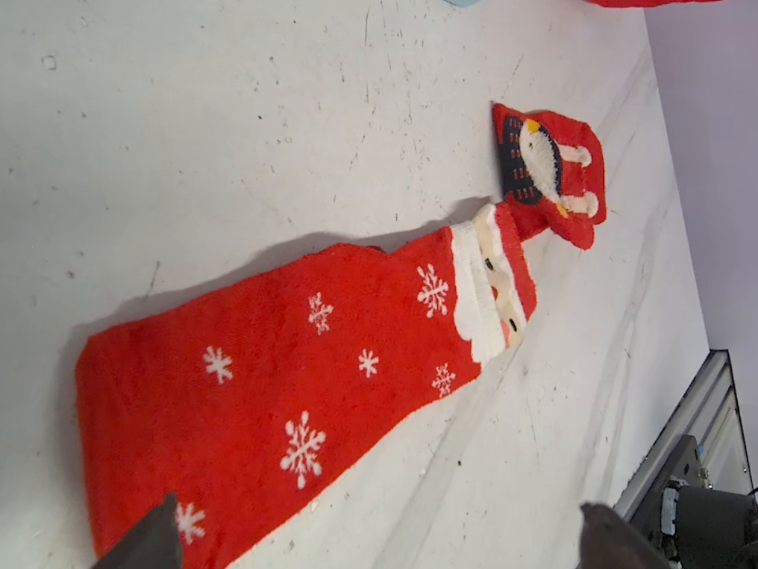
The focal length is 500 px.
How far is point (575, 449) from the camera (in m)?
0.344
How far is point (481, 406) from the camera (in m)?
0.276
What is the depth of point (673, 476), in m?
0.448
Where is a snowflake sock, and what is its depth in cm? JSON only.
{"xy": [237, 396], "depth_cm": 17.1}
